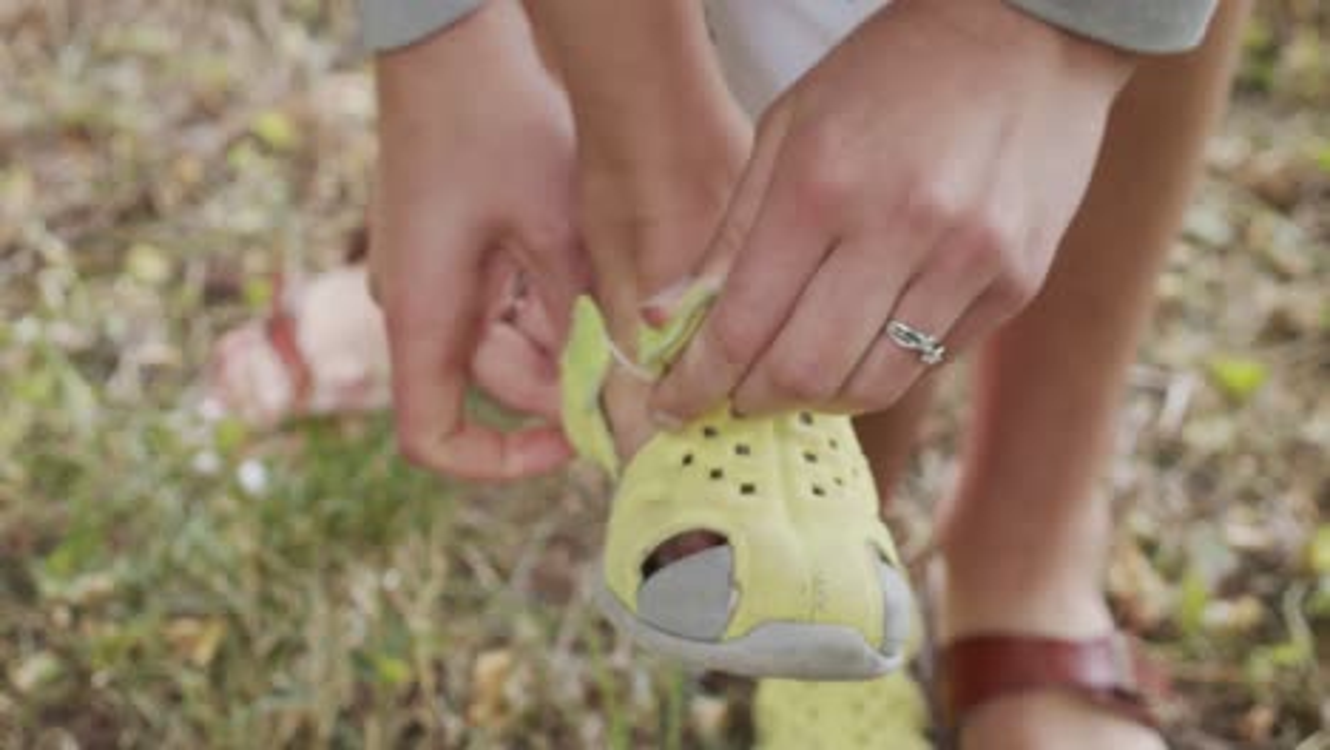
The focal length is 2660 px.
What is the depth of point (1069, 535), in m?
0.884
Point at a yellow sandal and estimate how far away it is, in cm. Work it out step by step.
Location: (763, 521)
Opposite edges: (569, 339), (879, 674)
Span in pixels = √((879 - 569)² + (674 - 339)²) = 456 px
Physical span ≈ 11.5 cm
Depth = focal length × physical span / span in pixels = 2660 × 11.5 / 456 = 67.1 cm
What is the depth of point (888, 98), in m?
0.637
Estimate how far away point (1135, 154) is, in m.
0.798
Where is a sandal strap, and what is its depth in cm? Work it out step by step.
Location: (1050, 671)
Opposite edges: (939, 669), (1166, 680)
Span in pixels = √((1166 - 939)² + (680 - 669)²) = 227 px
Physical span ≈ 7.5 cm
Depth = focal length × physical span / span in pixels = 2660 × 7.5 / 227 = 87.9 cm
